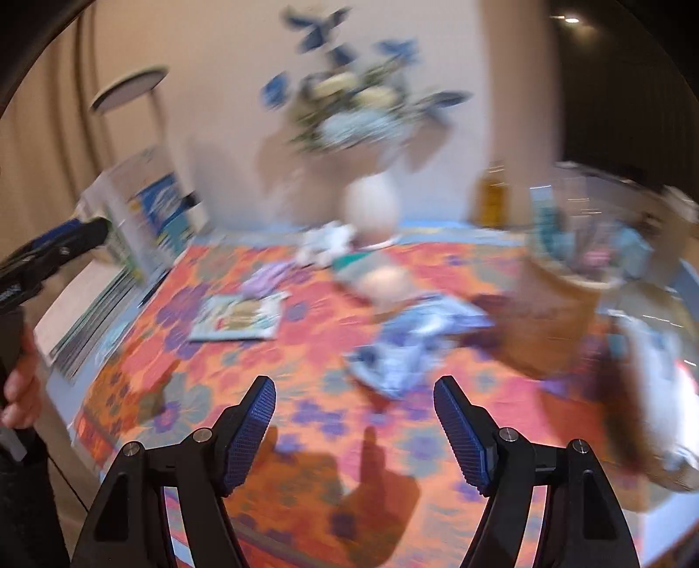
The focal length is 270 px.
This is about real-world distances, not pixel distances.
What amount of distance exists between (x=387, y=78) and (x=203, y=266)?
0.46m

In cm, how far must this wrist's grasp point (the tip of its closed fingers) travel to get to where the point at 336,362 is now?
14.5

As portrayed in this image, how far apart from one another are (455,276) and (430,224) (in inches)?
6.58

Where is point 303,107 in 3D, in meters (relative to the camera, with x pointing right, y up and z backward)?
(-0.083, 0.340, -0.355)

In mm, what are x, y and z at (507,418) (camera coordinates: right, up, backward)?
(135, -95, -192)

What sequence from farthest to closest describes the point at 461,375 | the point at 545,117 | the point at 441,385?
1. the point at 545,117
2. the point at 461,375
3. the point at 441,385

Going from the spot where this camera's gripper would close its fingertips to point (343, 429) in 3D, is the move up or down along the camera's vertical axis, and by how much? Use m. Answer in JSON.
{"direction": "down", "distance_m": 0.067}

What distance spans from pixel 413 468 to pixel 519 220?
0.47 m

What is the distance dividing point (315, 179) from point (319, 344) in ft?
1.13

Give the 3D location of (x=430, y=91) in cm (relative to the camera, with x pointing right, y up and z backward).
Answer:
(12.2, 34.4, -30.8)

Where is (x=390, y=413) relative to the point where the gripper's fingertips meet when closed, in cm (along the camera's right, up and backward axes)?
(3.2, -5.5, -9.2)

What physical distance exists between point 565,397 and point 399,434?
167 mm

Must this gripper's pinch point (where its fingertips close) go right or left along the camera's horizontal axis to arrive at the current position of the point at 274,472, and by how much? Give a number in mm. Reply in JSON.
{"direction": "left", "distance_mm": 68}

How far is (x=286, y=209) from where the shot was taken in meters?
0.53

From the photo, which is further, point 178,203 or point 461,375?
point 178,203

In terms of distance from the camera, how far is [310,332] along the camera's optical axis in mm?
307

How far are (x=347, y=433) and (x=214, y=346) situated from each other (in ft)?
0.69

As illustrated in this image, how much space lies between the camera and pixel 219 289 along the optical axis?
40.6 centimetres

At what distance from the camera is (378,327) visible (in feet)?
0.97

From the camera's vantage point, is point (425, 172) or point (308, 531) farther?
point (425, 172)

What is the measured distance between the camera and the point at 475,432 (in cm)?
7.2

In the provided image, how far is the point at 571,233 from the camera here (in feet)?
0.53

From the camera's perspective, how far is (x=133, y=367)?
0.30m

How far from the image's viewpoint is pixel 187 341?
32.8 cm

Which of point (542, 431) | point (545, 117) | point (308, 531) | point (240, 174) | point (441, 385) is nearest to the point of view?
point (441, 385)

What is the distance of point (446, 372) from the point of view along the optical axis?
0.24m

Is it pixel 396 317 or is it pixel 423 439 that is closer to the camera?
pixel 423 439
